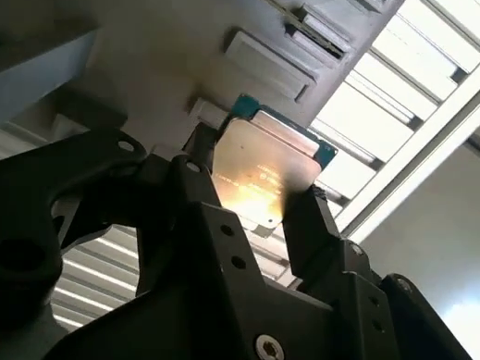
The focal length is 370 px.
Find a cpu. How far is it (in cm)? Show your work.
Pixel: (264, 162)
Edge pixels: (227, 201), (291, 121)
Size in pixels = √((291 - 227)² + (201 - 121)²) = 102 px
True size ≈ 4.0 cm
Depth = focal length × true size / size in pixels = 370 × 4.0 / 102 = 14.5 cm
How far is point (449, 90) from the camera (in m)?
0.249
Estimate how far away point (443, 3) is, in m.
0.220
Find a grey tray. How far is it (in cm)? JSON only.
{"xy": [136, 19], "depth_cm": 21.6}
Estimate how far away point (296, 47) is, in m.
0.226
